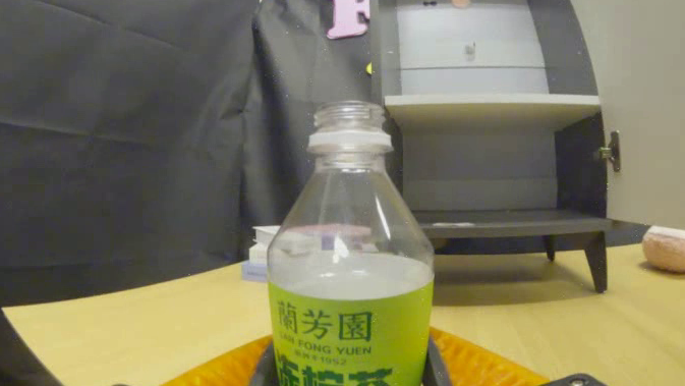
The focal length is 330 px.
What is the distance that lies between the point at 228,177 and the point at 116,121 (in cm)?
46.2

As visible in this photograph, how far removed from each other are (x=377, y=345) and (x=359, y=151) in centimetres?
7.7

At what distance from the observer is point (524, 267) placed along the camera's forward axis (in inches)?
23.99

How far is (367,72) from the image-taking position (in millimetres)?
1145

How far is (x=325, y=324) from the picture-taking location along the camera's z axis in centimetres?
9.5

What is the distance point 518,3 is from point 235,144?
42.40 inches

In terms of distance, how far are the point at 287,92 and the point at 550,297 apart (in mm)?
1105

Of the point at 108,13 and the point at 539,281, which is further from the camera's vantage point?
the point at 108,13

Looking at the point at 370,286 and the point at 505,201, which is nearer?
the point at 370,286

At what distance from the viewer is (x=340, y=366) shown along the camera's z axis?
0.094 meters

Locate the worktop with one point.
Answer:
(603,333)

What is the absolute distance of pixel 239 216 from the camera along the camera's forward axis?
1163mm

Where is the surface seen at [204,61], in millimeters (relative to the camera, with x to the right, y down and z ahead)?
(-513, -540, 1032)

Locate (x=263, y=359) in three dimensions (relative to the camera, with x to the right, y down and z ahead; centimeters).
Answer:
(-3.1, 7.7, 11.4)

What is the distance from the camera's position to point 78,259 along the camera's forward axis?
24.93 inches

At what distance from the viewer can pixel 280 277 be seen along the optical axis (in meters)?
0.106

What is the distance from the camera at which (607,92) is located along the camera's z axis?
0.335 meters

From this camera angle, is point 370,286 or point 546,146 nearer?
point 370,286
